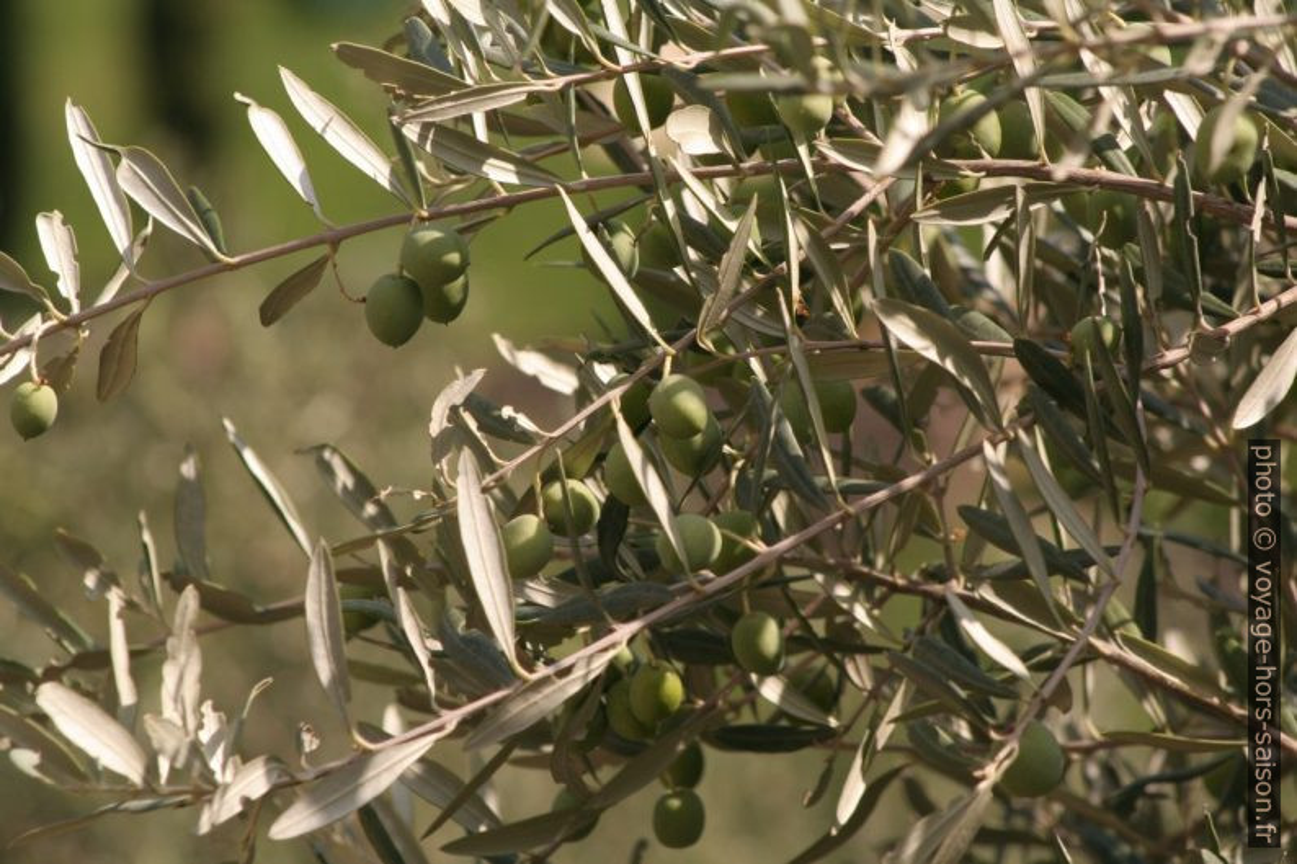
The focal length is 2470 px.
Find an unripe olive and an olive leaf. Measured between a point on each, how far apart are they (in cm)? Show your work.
Unripe olive: at (1232, 151), depth ≈ 66.2 cm
Olive leaf: at (484, 552), depth ≈ 65.2 cm
Offset across the image ≈ 22.7 cm
Depth offset = 66.2 − 65.2 = 1.0 cm
Distance = √(offset across the image² + depth offset²) = √(22.7² + 1.0²) = 22.7 cm
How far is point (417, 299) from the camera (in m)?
0.710
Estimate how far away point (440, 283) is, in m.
0.697
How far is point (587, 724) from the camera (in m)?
0.741
